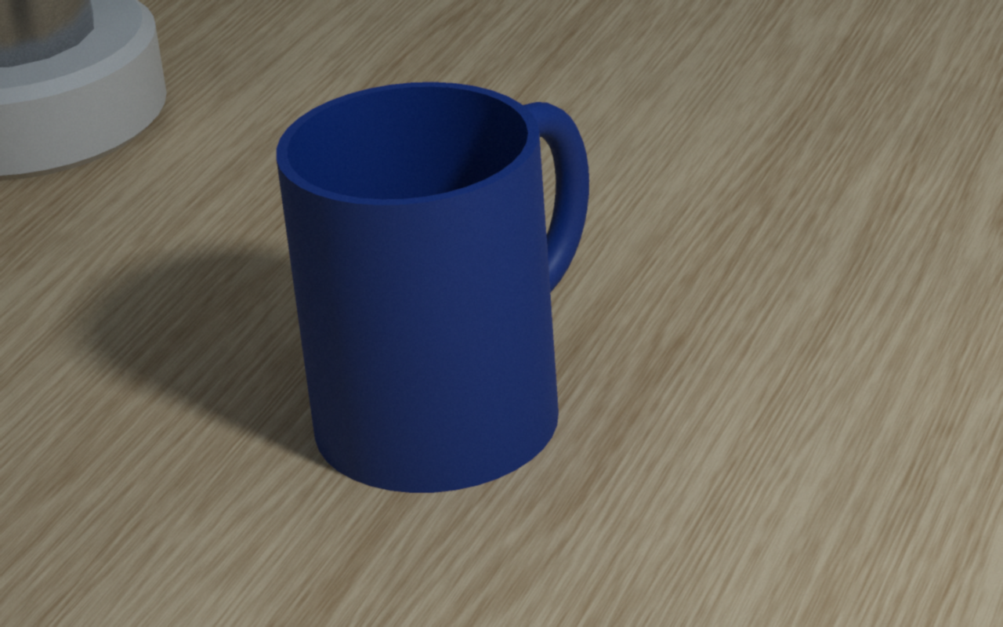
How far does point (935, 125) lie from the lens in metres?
0.79

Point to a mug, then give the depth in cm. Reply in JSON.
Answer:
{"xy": [429, 278], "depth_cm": 59.0}

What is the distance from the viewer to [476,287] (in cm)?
59.5

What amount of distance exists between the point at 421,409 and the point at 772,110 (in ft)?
0.81

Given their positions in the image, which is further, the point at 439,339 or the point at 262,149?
the point at 262,149

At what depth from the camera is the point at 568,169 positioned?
66.4 cm

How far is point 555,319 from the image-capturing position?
697mm

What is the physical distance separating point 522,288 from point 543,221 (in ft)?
0.07

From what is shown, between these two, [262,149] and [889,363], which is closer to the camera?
[889,363]

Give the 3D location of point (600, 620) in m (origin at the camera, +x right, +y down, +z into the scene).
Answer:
(0.025, 0.077, 0.574)

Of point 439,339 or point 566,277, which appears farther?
point 566,277

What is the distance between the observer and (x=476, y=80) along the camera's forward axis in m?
0.84

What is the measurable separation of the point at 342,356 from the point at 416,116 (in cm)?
7.5

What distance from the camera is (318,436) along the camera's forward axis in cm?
64.1

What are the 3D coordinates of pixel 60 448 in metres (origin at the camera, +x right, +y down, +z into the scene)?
(-0.126, 0.039, 0.656)

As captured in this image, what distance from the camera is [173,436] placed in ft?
2.16

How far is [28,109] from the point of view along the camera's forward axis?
783mm

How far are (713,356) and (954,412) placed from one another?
7.4 centimetres
